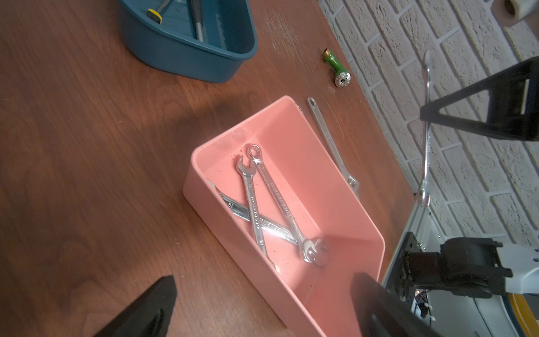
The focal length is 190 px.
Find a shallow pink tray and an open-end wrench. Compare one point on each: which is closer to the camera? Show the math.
Shallow pink tray: at (306, 291), depth: about 25.9 cm
Open-end wrench: at (319, 121), depth: about 39.6 cm
Compare the depths: 25.9 < 39.6
Answer: shallow pink tray
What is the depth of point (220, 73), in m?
0.26
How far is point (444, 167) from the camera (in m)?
0.59
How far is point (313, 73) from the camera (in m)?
0.45
